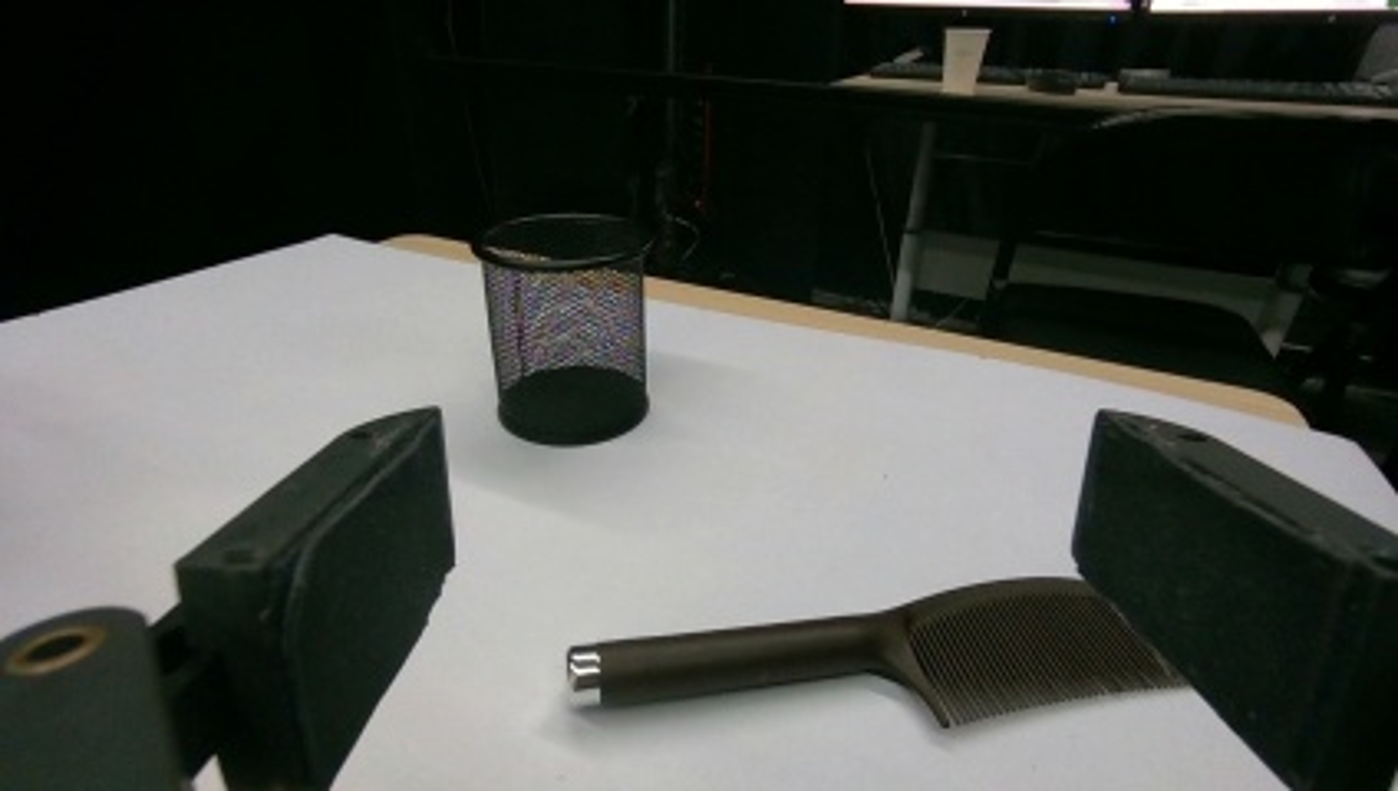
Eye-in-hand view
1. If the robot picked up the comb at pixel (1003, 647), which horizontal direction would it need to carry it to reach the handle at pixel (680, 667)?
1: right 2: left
2: left
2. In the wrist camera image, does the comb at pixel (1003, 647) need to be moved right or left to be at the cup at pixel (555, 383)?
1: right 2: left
2: left
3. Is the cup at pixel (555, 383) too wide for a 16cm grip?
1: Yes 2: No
2: No
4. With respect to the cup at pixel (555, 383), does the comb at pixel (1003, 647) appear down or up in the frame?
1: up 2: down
2: down
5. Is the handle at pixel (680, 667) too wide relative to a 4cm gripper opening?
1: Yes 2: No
2: No
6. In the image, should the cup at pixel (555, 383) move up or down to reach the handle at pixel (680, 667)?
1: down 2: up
1: down
